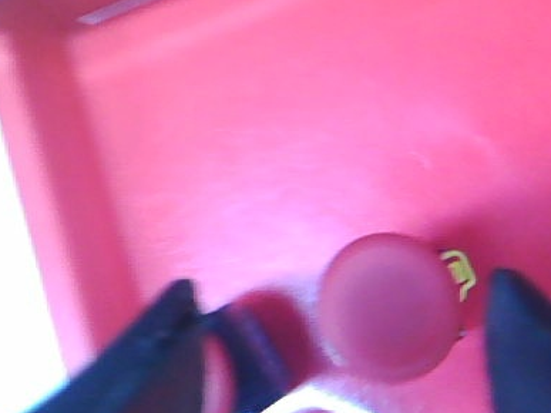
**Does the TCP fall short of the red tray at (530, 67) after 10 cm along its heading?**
yes

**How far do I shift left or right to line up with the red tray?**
6.8 cm right

